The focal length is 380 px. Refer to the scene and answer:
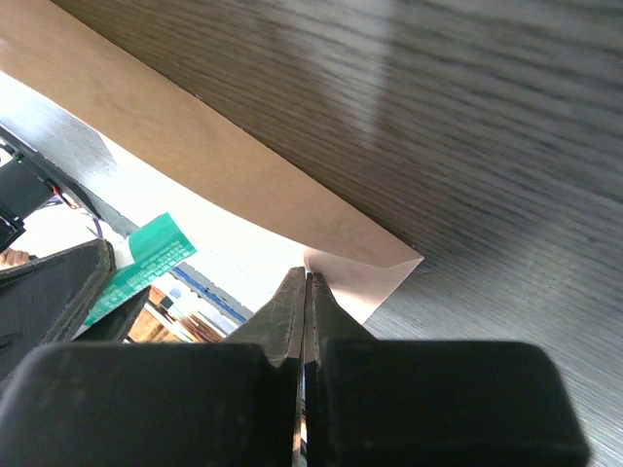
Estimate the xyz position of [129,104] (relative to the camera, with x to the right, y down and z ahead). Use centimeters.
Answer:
(-4.7, -3.3, 9.6)

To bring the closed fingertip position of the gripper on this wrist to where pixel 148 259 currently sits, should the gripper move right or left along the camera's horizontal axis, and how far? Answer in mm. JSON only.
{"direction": "left", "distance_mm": 56}

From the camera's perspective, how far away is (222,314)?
16.25 inches

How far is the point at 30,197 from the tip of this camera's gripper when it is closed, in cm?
47.6

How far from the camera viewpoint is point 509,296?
0.083 metres

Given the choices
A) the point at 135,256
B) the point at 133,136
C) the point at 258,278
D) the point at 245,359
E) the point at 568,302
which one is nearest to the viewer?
the point at 245,359

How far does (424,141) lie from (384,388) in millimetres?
46

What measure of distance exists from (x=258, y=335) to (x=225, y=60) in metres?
0.061

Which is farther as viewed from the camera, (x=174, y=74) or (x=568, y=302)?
(x=174, y=74)

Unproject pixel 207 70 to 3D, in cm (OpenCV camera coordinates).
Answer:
(-2.5, -3.9, 9.2)

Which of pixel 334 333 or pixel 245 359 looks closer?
pixel 245 359

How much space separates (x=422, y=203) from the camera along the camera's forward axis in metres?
0.078

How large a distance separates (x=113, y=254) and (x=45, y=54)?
2.54 inches

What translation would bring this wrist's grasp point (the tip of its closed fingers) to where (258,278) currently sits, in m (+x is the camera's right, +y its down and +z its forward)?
(-0.027, 0.007, 0.058)

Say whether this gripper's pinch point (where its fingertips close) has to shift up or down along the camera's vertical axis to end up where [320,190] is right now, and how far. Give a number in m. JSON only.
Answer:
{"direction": "up", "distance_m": 0.029}

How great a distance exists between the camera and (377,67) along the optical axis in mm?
61

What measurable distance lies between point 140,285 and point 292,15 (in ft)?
0.368

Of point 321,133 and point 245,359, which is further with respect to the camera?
point 321,133

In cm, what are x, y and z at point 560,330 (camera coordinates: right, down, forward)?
(5.3, 2.1, 8.1)

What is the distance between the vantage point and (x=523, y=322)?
87 millimetres

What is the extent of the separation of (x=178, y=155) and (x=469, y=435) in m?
0.085

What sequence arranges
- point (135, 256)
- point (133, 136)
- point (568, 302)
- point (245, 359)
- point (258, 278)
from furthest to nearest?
point (258, 278) > point (135, 256) > point (133, 136) > point (568, 302) > point (245, 359)

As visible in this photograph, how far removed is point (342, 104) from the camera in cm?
7.2

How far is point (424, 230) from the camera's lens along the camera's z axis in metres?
0.085

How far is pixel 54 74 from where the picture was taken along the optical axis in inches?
3.77

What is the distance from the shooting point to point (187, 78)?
100mm

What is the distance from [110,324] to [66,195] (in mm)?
453
